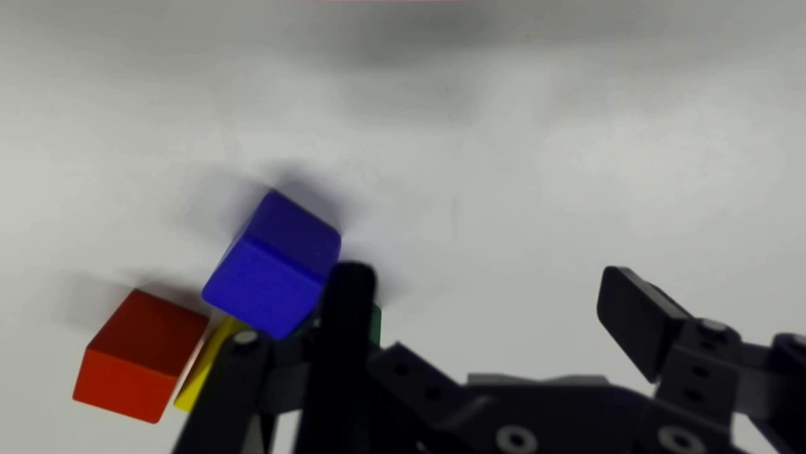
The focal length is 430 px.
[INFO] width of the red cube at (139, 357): 51 mm.
